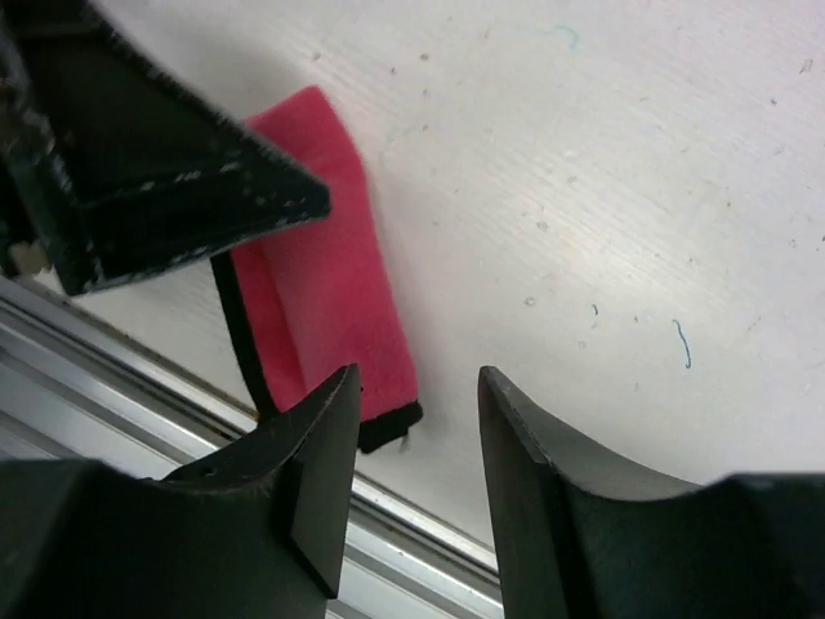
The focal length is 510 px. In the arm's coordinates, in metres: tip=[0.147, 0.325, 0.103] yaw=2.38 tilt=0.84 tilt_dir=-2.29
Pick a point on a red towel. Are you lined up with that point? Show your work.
Red towel: pixel (316, 312)
Spot straight below the gripper: (428, 348)
Offset right in the image ~ -0.046 m
Offset up in the image ~ 0.017 m
Image right, in the arm's axes = (cos(yaw), sin(yaw)) = (cos(2.38), sin(2.38)) = (-0.724, 0.690)
Image up, in the arm's axes = (-sin(yaw), cos(yaw)) = (-0.690, -0.724)
Move = offset right * image right + offset up * image up = -0.046 * (-0.724, 0.690) + 0.017 * (-0.690, -0.724) = (0.022, -0.044) m
Target = tip + move = (0.147, 0.325) + (0.022, -0.044) = (0.169, 0.281) m
Length of the move = sqrt(0.022**2 + (-0.044)**2) = 0.049 m
Lined up (within 0.02 m)? 0.049 >= 0.02, so no
